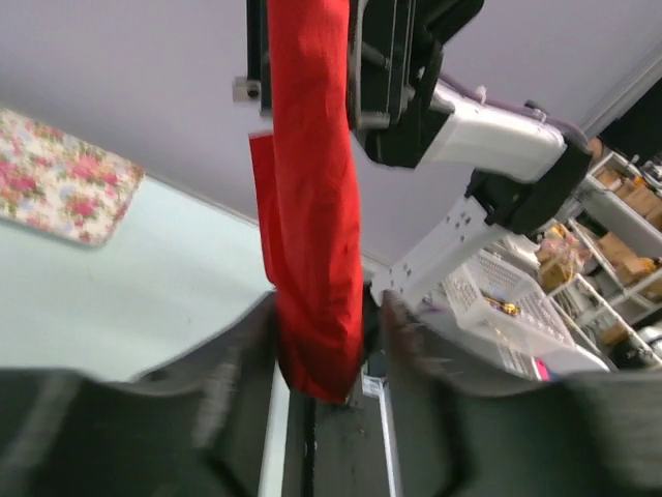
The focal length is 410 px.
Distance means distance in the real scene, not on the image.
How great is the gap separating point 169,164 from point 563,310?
13.425ft

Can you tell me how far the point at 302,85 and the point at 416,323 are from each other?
66 mm

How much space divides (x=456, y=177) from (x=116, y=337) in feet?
2.22

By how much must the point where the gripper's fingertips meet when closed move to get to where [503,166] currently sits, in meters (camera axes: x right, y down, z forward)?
(0.167, -0.101, 0.245)

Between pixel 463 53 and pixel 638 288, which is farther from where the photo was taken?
pixel 638 288

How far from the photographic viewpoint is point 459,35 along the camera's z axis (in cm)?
66.2

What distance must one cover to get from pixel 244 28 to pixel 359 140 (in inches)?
18.89

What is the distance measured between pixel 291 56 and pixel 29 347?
49.8cm

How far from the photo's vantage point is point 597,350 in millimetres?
3650

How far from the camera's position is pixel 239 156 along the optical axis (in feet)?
2.61

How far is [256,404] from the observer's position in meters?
0.09

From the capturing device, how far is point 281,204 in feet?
0.33

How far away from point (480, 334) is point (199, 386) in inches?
38.67

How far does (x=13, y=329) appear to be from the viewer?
0.44 meters

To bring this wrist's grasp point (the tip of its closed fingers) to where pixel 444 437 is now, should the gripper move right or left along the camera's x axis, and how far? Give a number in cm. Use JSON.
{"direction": "right", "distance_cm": 1.7}

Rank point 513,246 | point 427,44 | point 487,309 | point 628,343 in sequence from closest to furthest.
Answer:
1. point 427,44
2. point 487,309
3. point 513,246
4. point 628,343

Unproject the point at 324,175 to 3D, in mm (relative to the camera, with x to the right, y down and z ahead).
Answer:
(-2, -18, 93)

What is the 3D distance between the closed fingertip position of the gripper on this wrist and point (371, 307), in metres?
0.45

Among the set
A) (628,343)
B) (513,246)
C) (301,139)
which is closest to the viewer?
(301,139)

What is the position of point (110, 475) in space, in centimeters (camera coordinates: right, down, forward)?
(-2.2, 2.2, 3.9)

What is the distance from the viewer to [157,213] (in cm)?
67.8

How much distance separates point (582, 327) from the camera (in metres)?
3.82

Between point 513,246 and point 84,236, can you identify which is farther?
point 513,246

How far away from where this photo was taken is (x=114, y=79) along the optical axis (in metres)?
0.70

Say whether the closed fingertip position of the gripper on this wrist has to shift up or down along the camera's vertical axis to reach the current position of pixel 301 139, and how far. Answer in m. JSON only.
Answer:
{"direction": "up", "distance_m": 0.043}

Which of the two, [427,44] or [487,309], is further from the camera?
[487,309]

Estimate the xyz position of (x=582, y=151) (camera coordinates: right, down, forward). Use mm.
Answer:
(248, -100, 400)
